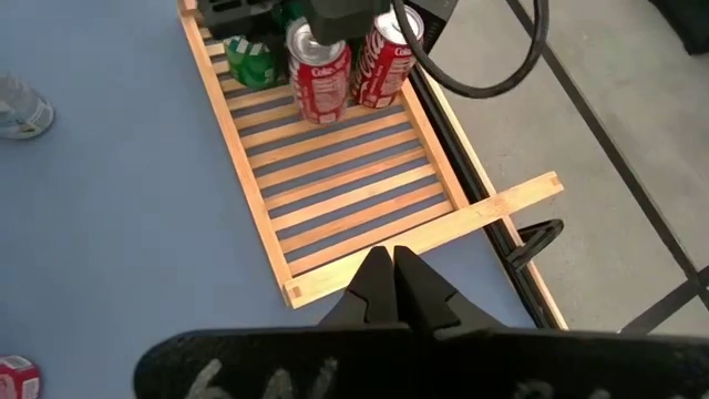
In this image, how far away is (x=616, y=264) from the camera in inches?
57.85

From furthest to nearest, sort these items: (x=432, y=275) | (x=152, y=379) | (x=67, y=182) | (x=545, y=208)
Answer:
(x=545, y=208), (x=67, y=182), (x=432, y=275), (x=152, y=379)

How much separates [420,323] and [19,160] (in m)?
0.488

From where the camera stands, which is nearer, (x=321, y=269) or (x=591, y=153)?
(x=321, y=269)

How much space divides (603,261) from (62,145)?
173.4 centimetres

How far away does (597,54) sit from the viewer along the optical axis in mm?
1780

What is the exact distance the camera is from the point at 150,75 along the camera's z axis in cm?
43.4

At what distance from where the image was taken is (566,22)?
1799 millimetres

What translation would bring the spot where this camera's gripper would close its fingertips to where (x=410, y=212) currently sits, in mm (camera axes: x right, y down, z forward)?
(55, -6, 342)

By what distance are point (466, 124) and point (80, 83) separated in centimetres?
133.5

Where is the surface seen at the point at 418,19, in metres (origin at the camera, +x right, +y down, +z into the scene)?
(0.064, -0.194, 0.379)

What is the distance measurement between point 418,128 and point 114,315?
40.7 centimetres

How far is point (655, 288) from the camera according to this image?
1.480 meters

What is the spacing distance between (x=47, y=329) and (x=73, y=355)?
0.117 feet

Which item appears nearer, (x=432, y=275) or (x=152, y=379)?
(x=152, y=379)

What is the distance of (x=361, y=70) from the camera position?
0.422 metres

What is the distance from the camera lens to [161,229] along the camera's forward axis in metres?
0.390

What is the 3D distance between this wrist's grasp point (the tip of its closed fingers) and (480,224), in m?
0.192

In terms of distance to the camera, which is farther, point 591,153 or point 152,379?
point 591,153

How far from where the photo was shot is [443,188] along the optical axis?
1.531 feet

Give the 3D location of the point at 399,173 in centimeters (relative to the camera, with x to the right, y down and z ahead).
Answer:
(5.4, -3.7, 46.3)

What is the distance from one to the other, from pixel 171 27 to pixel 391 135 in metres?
0.317

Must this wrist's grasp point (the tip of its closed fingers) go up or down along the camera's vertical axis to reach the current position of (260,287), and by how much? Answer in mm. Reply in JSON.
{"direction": "down", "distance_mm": 75}

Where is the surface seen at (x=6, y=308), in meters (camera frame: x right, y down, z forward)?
(-0.336, 0.101, 0.340)

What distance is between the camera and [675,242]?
1.568 meters

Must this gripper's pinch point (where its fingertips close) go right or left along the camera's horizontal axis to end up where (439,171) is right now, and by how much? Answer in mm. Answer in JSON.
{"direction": "right", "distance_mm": 95}

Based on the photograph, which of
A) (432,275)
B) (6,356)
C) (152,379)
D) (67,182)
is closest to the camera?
(152,379)
